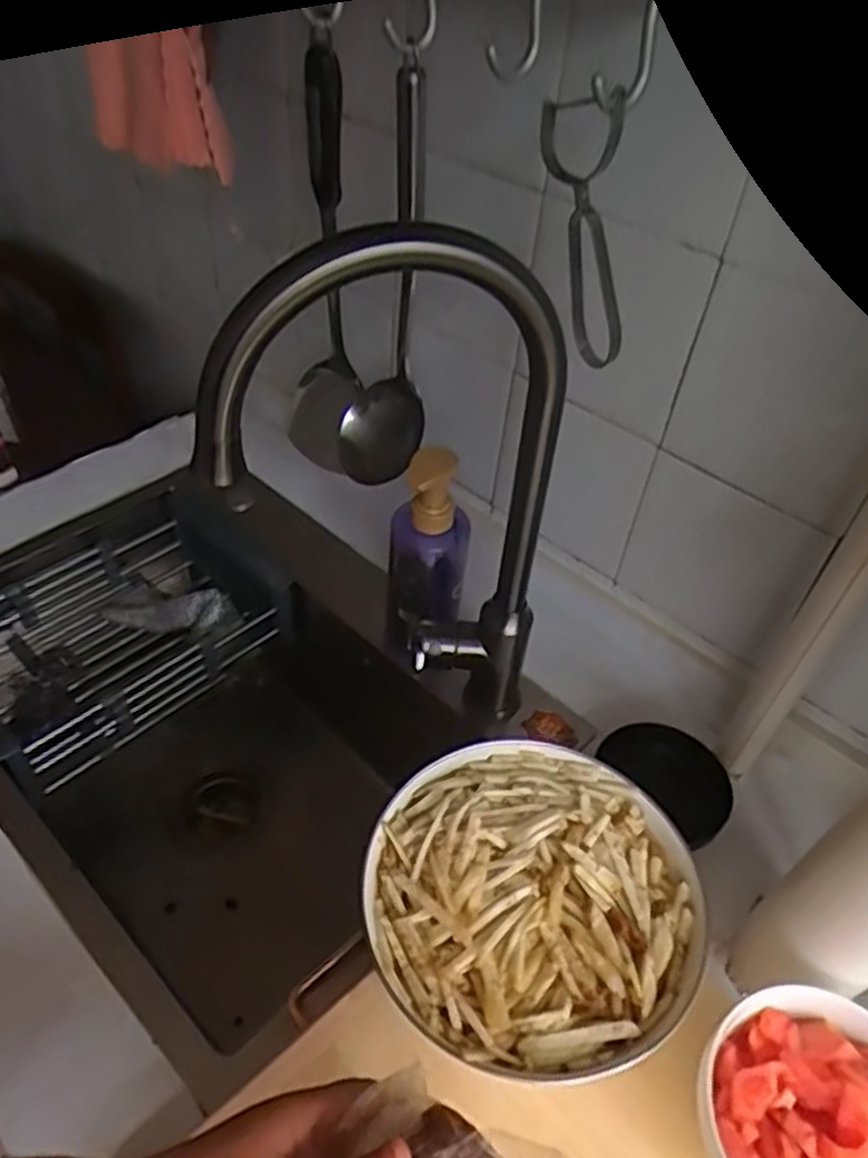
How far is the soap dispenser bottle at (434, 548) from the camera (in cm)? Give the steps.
Endpoints: (421, 448), (408, 652)
Real size ≈ 17.4 cm
Apparent size = √((421 - 408)² + (652 - 448)²) = 204 px
Focal length ≈ 780 px
Depth = focal length · real size / apparent size = 780 · 17.4 / 204 = 66.5 cm
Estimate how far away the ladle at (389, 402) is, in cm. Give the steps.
Endpoints: (425, 75), (359, 485)
Real size ≈ 29.8 cm
Apparent size = √((425 - 359)² + (485 - 75)²) = 415 px
Depth = focal length · real size / apparent size = 780 · 29.8 / 415 = 56.0 cm
